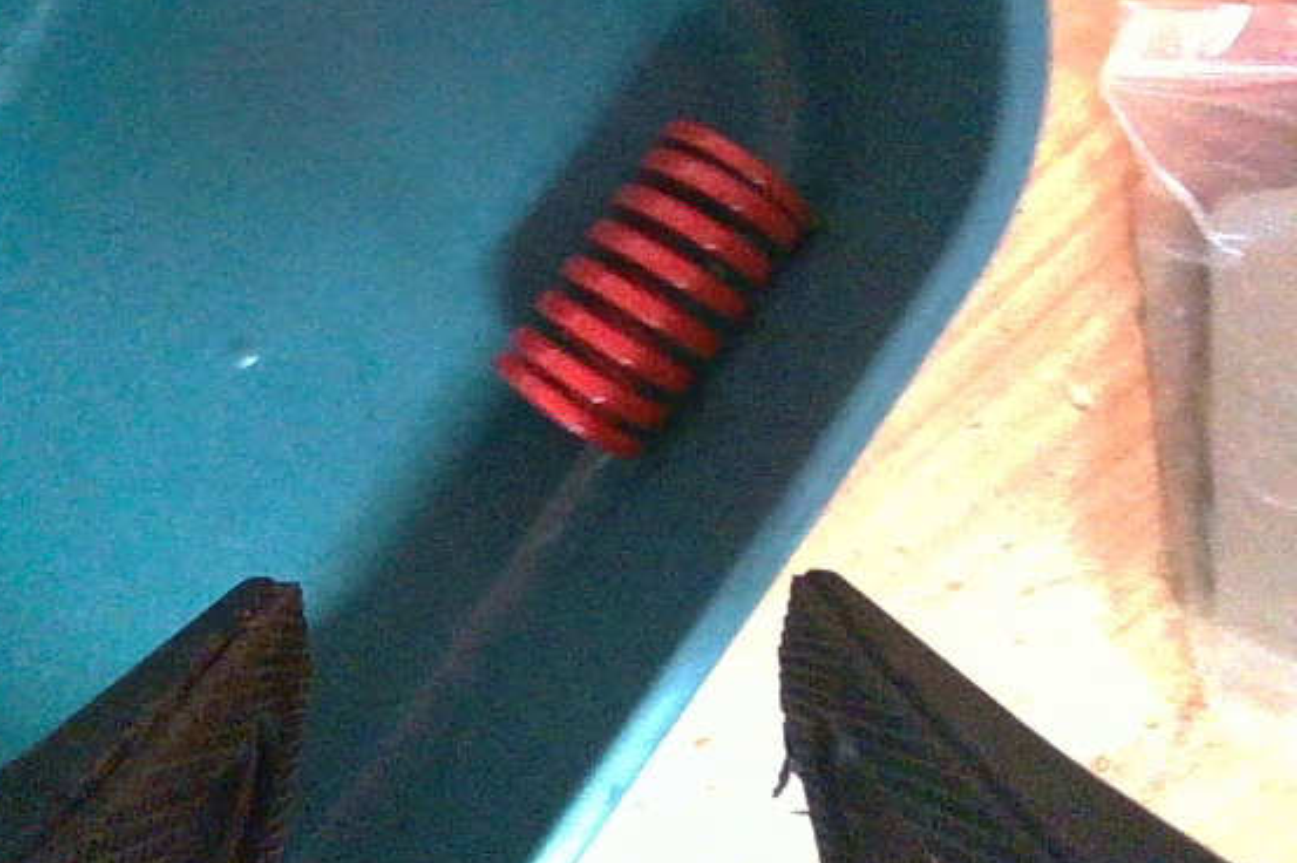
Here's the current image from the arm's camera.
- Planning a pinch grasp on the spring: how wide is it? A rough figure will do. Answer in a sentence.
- I'd say 1 in.
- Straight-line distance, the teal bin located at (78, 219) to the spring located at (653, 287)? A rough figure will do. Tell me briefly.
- Straight line: 4 in.
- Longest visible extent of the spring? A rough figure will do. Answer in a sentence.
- I'd put the spring at 2 in.
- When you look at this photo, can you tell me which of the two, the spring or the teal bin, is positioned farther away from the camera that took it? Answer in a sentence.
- The more distant is the teal bin.
